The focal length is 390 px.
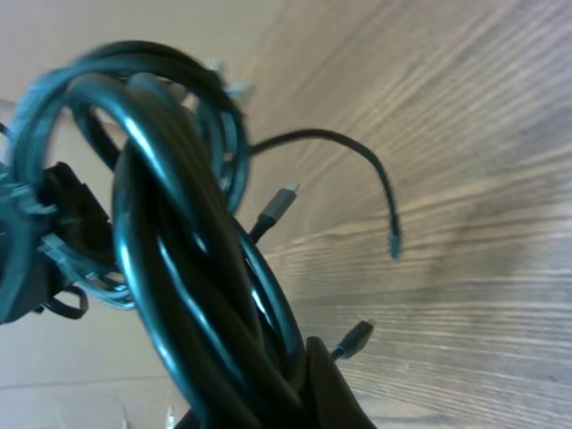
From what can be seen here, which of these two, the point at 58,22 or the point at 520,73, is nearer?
the point at 520,73

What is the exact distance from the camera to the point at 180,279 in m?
0.069

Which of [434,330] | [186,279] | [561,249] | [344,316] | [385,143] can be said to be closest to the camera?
[186,279]

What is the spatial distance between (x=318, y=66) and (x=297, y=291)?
28.5cm

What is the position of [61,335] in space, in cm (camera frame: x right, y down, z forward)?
(-51.2, 27.6, 88.3)

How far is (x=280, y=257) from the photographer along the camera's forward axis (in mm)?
522

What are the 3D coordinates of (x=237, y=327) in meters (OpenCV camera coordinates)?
(-0.009, 0.020, 0.070)

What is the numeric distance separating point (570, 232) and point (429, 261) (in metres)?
0.102

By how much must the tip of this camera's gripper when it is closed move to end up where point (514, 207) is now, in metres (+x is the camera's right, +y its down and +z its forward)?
(0.147, -0.039, 0.152)

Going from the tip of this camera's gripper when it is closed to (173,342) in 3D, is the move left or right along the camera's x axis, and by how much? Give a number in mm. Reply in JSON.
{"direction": "left", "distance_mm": 20}

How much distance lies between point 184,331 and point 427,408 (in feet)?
0.938

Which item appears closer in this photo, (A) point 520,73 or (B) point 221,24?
(A) point 520,73

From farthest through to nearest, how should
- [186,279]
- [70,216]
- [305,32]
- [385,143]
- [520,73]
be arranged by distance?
[305,32] → [385,143] → [520,73] → [70,216] → [186,279]

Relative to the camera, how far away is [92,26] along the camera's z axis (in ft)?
2.155

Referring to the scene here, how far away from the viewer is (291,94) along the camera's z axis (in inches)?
21.52

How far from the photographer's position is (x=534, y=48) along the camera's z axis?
24.6cm

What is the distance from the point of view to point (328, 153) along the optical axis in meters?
0.448

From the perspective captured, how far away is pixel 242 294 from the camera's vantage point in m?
0.073

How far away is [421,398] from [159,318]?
0.291m

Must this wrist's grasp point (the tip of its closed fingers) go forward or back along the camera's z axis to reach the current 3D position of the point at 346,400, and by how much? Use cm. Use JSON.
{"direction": "back", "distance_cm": 3.2}

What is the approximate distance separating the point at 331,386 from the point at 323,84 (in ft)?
1.477

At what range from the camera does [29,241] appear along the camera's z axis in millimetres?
155

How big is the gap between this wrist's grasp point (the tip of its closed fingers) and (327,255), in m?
0.337

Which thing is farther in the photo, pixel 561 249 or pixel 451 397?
pixel 451 397

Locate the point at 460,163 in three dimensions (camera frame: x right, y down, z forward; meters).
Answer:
(0.131, -0.038, 0.287)

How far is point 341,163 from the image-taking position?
1.384 ft

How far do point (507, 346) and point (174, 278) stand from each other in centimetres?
24.6
